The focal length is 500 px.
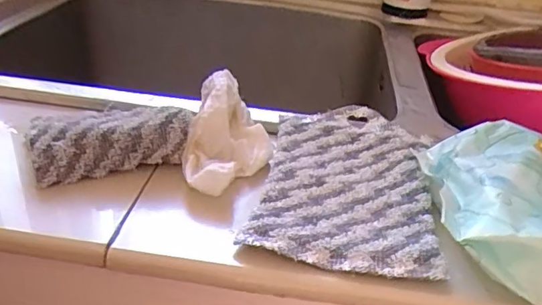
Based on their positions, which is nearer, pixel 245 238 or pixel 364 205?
pixel 245 238

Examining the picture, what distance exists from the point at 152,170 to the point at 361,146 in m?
0.121

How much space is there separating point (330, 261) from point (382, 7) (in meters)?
0.441

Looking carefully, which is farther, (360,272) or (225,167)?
(225,167)

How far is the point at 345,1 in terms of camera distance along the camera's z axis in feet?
2.015

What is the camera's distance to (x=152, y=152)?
26.3 centimetres

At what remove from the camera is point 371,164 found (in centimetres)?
28.3

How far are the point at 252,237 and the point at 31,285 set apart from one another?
11.0 centimetres

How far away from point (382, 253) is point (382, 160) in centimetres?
7.7

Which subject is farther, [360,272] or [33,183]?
[33,183]

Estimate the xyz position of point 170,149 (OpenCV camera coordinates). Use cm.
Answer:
(-5.3, -0.2, 26.4)

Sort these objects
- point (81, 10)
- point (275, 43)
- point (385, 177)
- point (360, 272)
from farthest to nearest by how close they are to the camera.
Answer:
point (275, 43) → point (81, 10) → point (385, 177) → point (360, 272)

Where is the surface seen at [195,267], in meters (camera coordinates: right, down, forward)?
(-0.033, 0.050, 0.218)

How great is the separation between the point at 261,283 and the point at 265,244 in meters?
0.018

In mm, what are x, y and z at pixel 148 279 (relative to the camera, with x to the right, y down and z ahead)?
(-55, 57, 226)

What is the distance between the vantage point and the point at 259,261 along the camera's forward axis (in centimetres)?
22.1

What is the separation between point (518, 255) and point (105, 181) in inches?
7.77

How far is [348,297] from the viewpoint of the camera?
8.50 inches

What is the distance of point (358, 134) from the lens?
30.6 cm

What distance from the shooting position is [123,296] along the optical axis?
0.775 ft

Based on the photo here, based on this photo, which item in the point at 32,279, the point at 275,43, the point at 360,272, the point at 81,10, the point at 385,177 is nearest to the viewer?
the point at 360,272

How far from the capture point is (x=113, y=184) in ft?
0.861

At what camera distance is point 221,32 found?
679mm
